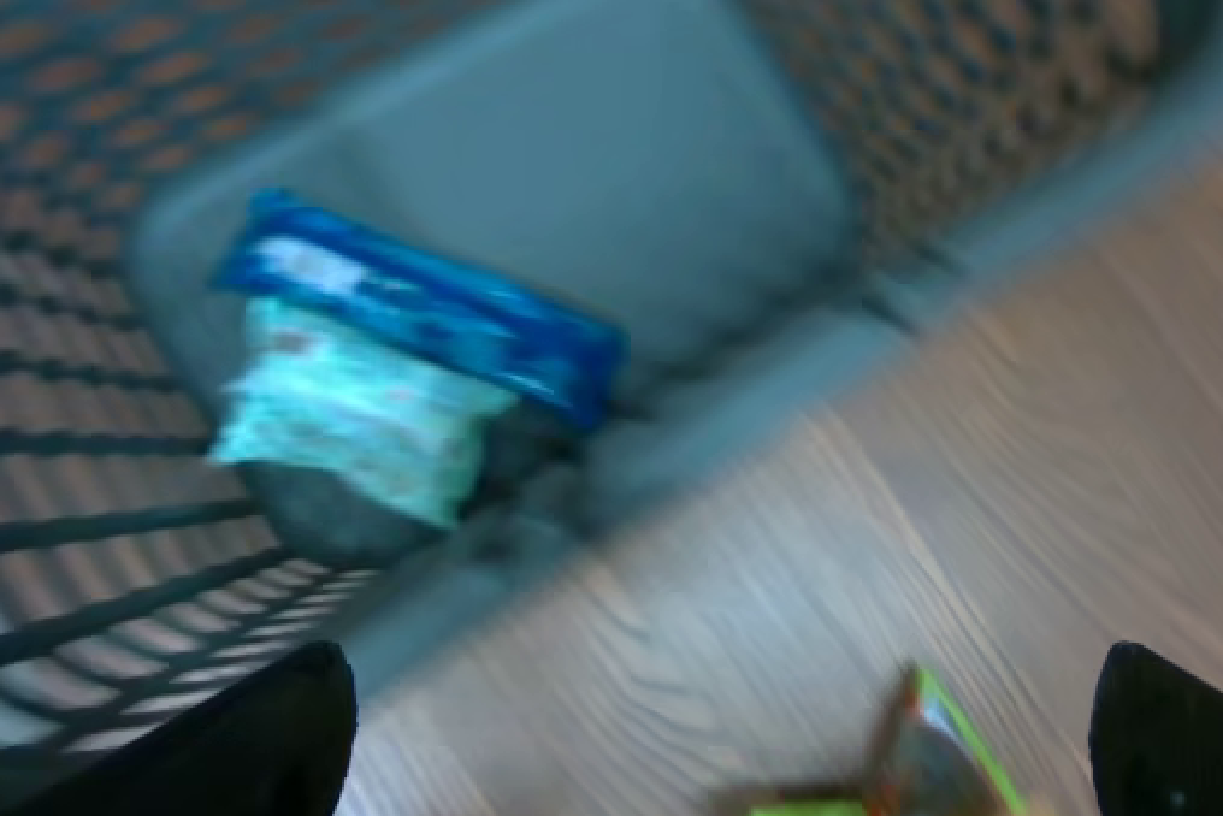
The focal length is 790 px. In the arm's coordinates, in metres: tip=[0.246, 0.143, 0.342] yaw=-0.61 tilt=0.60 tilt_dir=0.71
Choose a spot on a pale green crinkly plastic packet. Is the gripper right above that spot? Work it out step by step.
Pale green crinkly plastic packet: pixel (352, 410)
Spot straight below the gripper: (606, 545)
Offset right in the picture ≈ -0.131 m
Offset up in the picture ≈ 0.070 m
Picture right, in the arm's axes = (cos(yaw), sin(yaw)) = (cos(-0.61), sin(-0.61)) = (0.820, -0.573)
Picture up, in the arm's axes = (-sin(yaw), cos(yaw)) = (0.573, 0.820)
Move = offset right × picture right + offset up × picture up = -0.131 × (0.820, -0.573) + 0.070 × (0.573, 0.820) = (-0.067, 0.132) m
Target = tip + move = (0.246, 0.143) + (-0.067, 0.132) = (0.179, 0.275) m
Length of the move = √((-0.067)² + 0.132²) = 0.148 m
Lined up (within 0.02 m)? 0.148 ≥ 0.02, so no
